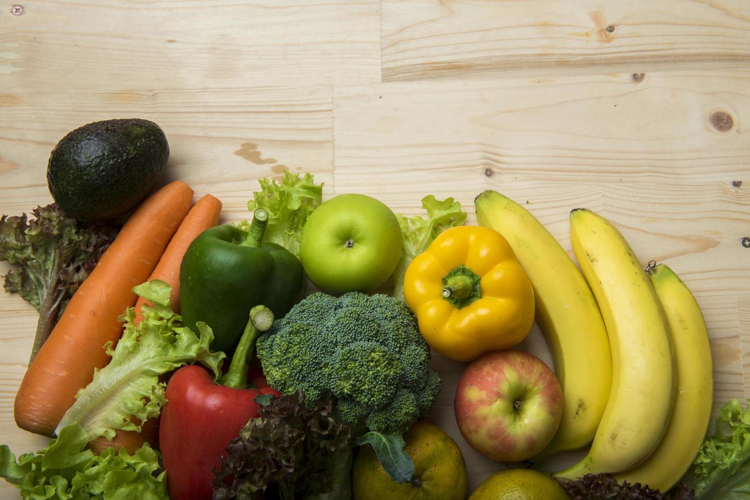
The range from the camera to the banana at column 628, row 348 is 21.8 inches.
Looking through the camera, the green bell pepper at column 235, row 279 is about 21.4 inches away.
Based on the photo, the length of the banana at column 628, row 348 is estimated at 6.9 inches.
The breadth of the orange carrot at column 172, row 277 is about 1.2 inches.
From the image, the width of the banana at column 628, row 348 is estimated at 1.6 inches.
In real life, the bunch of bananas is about 9.6 inches long.
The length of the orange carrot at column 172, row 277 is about 7.9 inches.
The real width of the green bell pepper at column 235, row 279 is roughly 3.3 inches.
